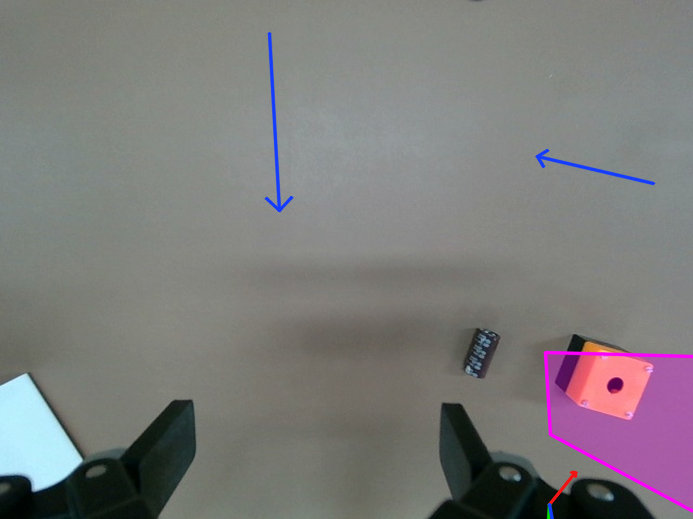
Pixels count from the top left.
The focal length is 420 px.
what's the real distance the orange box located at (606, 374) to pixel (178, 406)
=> about 53.6 cm
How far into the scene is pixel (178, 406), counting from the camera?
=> about 14.3 cm
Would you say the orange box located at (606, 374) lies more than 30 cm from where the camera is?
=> yep
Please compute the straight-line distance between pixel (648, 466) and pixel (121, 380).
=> about 76.4 cm
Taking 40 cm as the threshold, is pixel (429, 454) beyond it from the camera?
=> yep
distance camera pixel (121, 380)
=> about 59.1 cm
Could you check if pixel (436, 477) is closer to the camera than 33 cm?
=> nope
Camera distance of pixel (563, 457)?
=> about 59.8 cm
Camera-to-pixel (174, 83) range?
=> about 52.6 cm
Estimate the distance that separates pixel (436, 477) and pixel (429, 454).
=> about 3.9 cm
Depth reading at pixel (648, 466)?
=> about 59.9 cm
